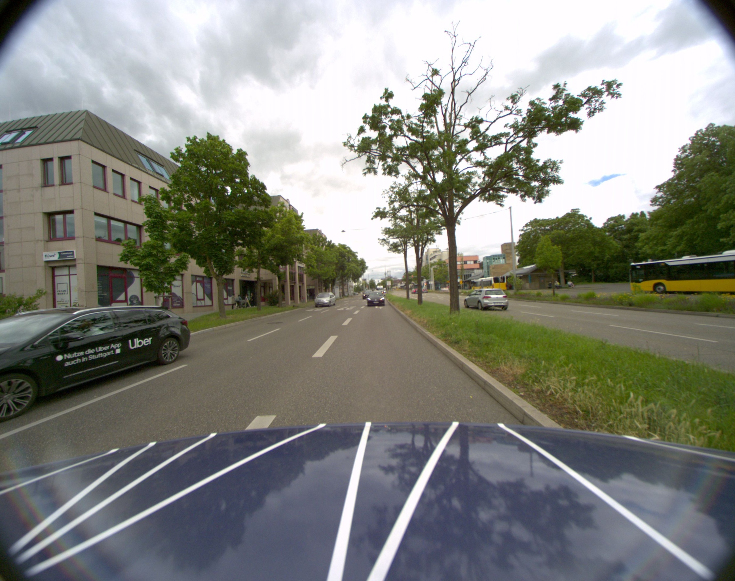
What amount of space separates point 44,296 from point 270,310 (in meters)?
12.8

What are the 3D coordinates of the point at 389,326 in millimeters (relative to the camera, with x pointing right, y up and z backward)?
(948, -1531, -11988)

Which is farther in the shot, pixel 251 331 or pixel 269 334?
pixel 251 331

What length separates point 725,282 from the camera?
1772 centimetres

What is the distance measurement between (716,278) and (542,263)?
10.3 m

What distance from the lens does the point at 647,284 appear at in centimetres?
2313

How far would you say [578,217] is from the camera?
3998cm

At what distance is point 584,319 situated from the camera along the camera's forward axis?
12287 mm

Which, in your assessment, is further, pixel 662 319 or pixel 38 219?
pixel 38 219

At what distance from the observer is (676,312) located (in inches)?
501

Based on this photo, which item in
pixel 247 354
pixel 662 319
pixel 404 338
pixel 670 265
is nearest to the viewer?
pixel 247 354

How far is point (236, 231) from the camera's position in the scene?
60.3 ft

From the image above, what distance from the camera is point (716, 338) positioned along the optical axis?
7319 mm

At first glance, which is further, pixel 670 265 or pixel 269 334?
pixel 670 265

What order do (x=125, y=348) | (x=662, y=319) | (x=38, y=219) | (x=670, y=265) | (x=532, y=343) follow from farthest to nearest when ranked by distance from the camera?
(x=670, y=265), (x=38, y=219), (x=662, y=319), (x=532, y=343), (x=125, y=348)

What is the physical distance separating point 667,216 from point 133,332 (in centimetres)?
3947

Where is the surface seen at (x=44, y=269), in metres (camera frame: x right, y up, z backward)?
(-19.65, 1.45, -15.62)

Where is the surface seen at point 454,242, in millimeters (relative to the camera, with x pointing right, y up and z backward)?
(3894, 2294, -11801)

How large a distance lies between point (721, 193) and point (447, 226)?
28945 millimetres

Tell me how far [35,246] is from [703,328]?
1289 inches

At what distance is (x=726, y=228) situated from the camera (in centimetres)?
2180

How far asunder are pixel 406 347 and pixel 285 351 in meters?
3.61

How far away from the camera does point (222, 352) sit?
7.95 meters
